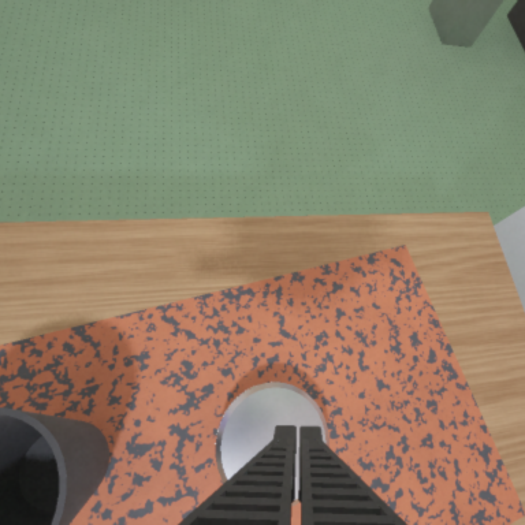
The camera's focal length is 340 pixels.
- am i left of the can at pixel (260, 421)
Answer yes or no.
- No.
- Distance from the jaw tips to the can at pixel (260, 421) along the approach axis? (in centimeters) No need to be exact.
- Approximately 11 centimeters.
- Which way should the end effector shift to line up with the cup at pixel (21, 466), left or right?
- Left.
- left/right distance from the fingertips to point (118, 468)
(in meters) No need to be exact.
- Left 0.14 meters.
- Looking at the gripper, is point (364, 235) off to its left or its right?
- Right.
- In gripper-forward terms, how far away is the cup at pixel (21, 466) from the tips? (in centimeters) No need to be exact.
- Approximately 10 centimeters.
